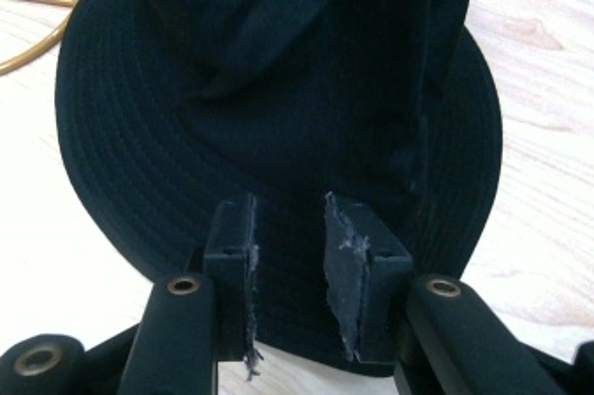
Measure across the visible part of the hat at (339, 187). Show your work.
Actual size ≈ 21.9 cm
Edges: (74, 187), (494, 187)
Apparent size = 494 - 74 = 420 px
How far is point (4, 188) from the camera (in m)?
0.196
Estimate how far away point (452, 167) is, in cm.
20.4
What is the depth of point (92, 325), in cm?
17.2
